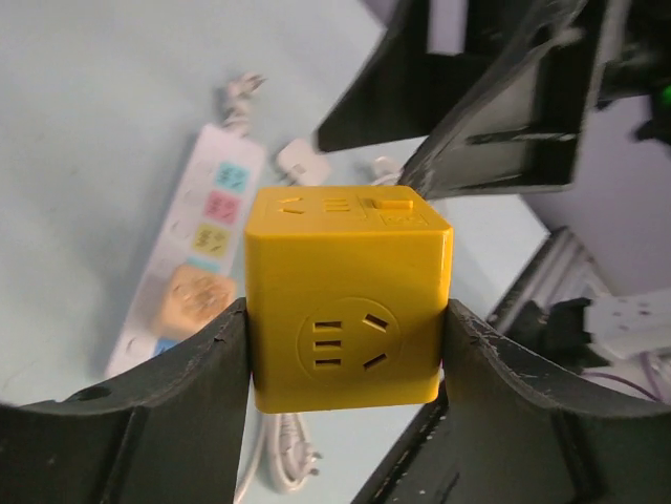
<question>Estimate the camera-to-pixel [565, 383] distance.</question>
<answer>approximately 7.6 cm</answer>
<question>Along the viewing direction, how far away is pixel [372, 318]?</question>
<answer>approximately 12.7 cm</answer>
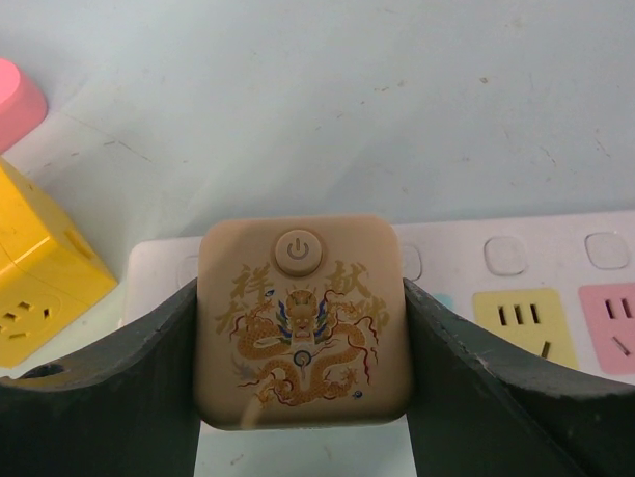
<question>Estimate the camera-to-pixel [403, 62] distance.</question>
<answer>approximately 26.2 cm</answer>
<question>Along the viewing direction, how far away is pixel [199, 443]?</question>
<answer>approximately 18.4 cm</answer>
